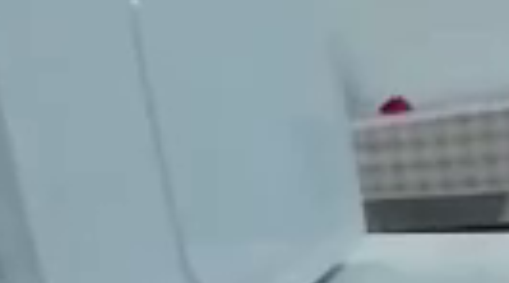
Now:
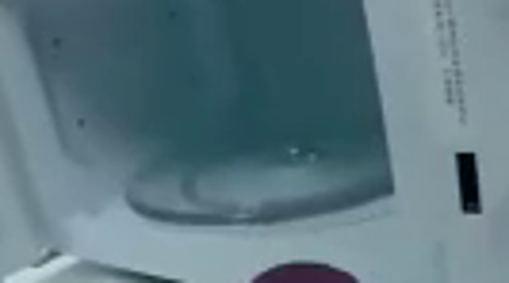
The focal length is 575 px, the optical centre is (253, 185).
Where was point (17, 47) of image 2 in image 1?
out of view
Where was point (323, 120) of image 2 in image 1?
hidden
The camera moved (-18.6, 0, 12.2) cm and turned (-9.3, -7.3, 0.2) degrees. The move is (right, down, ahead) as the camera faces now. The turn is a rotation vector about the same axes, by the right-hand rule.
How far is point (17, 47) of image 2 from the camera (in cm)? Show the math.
Same point in image 1: out of view, so can't triangulate
Depth by eye ≈ 38.0 cm
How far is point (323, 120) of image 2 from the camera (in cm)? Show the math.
Same point in image 1: hidden, so can't triangulate
Depth by eye ≈ 54.7 cm
